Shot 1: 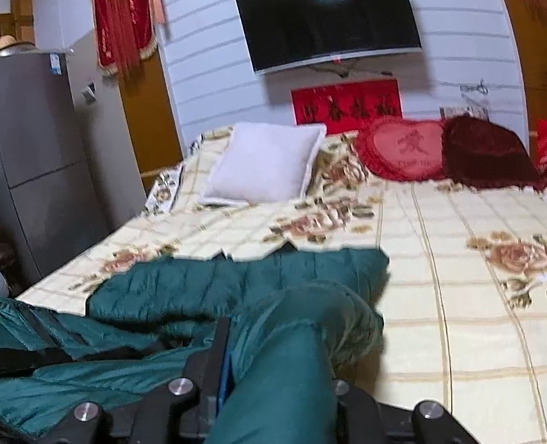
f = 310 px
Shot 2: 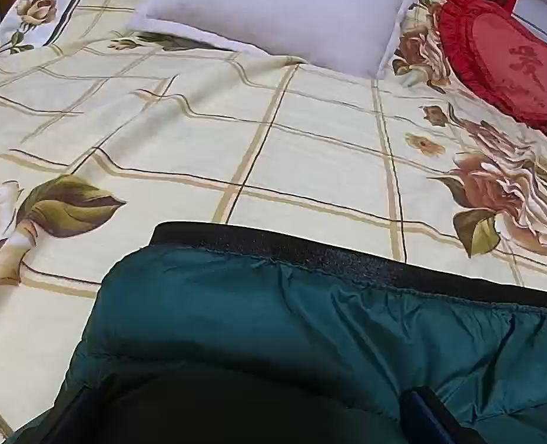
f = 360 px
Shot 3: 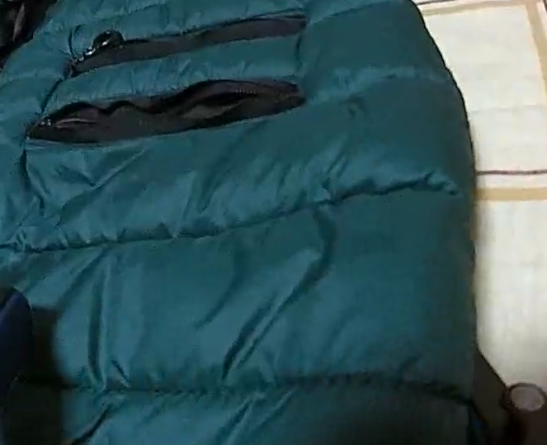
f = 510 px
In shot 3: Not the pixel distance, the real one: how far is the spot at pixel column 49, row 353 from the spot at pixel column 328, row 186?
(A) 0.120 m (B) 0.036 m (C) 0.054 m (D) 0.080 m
D
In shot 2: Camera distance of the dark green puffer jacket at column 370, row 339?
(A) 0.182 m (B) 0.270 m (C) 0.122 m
C
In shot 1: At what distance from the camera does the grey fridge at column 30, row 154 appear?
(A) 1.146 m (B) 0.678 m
A
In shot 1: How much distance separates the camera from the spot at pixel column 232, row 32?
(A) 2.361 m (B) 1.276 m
B
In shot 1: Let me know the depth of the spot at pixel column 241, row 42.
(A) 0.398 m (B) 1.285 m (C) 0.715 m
B
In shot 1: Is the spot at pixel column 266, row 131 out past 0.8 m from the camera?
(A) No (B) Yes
B
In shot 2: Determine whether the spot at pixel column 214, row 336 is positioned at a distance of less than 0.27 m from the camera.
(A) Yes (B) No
A
